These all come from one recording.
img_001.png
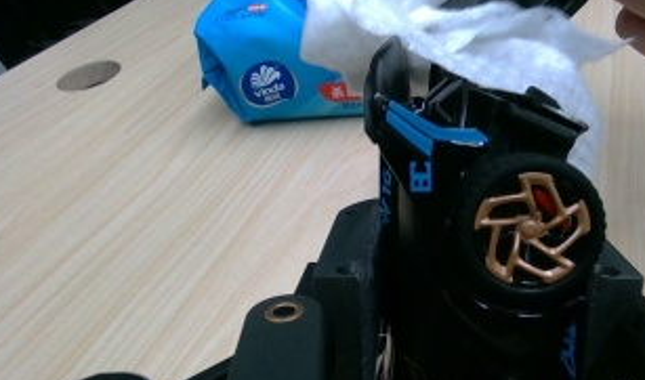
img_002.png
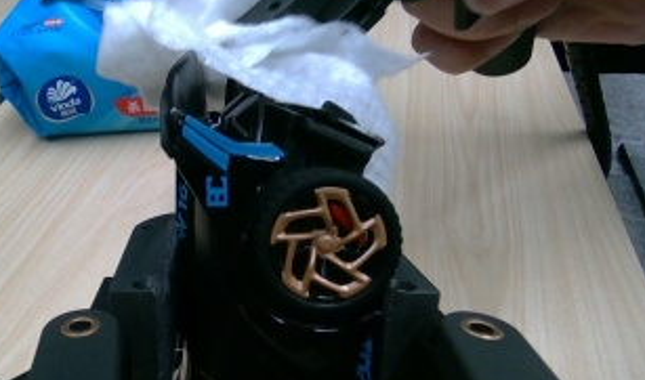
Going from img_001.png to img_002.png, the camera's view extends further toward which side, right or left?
Right
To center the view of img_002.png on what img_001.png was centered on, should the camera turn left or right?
Left
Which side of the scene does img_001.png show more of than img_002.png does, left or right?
Left
